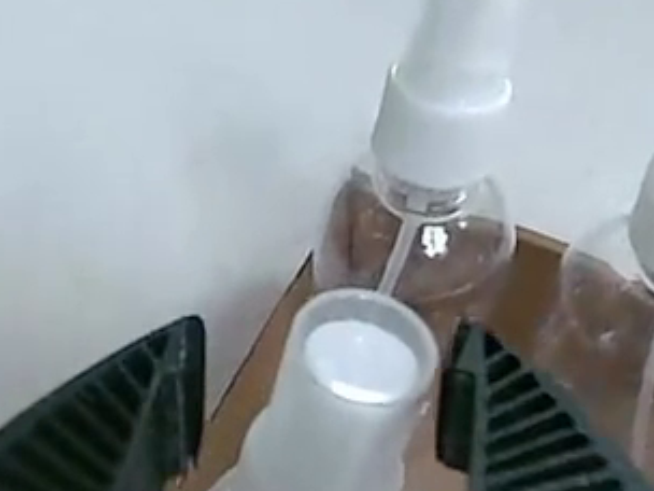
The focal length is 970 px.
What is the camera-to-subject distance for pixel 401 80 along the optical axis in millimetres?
170

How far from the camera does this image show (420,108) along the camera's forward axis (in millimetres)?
168

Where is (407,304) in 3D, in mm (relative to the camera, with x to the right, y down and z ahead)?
(16, 12, 198)

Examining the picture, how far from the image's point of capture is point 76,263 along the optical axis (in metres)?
0.297

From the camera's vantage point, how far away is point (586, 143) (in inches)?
13.27

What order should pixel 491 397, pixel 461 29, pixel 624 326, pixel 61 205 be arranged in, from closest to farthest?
1. pixel 491 397
2. pixel 461 29
3. pixel 624 326
4. pixel 61 205

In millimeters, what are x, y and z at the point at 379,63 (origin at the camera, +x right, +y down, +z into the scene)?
(19, -66, 350)

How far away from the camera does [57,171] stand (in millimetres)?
315

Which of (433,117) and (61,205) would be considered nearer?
(433,117)

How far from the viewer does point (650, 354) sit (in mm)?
192

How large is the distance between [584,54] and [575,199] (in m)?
0.065

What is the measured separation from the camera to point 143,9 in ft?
1.166

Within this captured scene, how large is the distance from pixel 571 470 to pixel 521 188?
0.229 m

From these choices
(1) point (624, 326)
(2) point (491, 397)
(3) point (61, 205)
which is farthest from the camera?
(3) point (61, 205)

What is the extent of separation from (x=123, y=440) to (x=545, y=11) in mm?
301

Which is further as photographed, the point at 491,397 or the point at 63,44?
the point at 63,44

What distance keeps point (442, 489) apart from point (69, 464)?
17.5cm

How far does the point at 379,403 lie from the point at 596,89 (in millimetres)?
254

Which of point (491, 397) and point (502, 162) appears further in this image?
point (502, 162)

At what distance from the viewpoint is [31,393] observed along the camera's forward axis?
274 millimetres

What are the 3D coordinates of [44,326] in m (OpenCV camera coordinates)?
(-0.084, 0.024, 0.285)

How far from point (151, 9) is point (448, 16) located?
0.729ft

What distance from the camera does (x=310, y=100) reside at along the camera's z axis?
0.338m
